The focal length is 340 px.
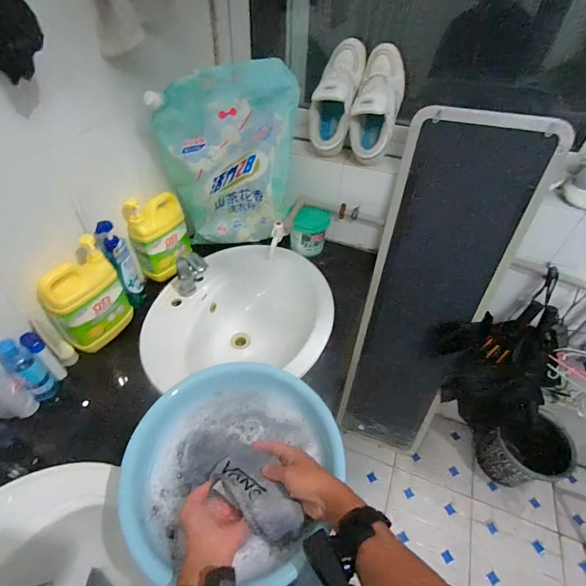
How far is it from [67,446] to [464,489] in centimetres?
133.9

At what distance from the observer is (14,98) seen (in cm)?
55.1

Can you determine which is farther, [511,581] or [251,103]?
[511,581]

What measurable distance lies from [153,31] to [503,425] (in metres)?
1.512

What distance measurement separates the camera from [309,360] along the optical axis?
0.785 m

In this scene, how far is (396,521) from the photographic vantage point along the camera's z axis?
124.9cm

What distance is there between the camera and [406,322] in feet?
3.772

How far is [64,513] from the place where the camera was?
0.619 metres

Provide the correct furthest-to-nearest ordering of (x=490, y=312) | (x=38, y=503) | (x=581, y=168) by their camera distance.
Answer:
(x=490, y=312) > (x=581, y=168) > (x=38, y=503)

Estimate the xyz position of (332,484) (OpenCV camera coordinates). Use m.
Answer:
(0.054, 0.259, 0.464)

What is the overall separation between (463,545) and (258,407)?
1.087 meters

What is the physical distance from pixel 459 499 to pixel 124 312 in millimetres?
1326

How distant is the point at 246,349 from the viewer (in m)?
1.007

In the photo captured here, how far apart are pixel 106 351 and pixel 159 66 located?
67.4 cm

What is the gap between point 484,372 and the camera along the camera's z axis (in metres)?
1.090

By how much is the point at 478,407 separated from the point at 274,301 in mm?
826

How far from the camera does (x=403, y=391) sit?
1273mm

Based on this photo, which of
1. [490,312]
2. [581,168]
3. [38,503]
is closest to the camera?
[38,503]

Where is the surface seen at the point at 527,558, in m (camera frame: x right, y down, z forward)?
(0.804, 0.911, 1.176)

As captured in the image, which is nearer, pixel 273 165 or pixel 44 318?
pixel 44 318

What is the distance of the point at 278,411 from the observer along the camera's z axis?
2.082 ft

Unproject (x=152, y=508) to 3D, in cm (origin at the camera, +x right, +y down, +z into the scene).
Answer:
(-21.4, 32.7, 52.0)
